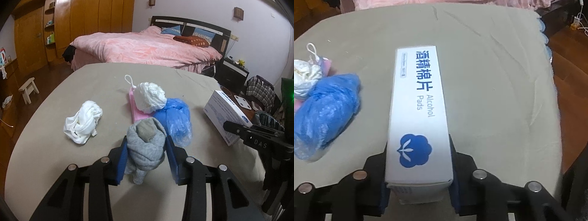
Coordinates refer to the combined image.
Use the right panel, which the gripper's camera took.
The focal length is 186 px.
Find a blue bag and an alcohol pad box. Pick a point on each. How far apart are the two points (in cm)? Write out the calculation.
Blue bag: at (326, 113), depth ≈ 15.8 cm
Alcohol pad box: at (417, 116), depth ≈ 9.8 cm
Difference across the image ≈ 8.7 cm
Depth difference = 15.8 - 9.8 = 6.0 cm
Distance = √(difference across the image² + depth difference²) = √(8.7² + 6.0²) = 10.6 cm
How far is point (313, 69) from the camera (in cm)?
18.4
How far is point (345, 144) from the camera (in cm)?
16.5
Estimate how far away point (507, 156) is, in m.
0.126
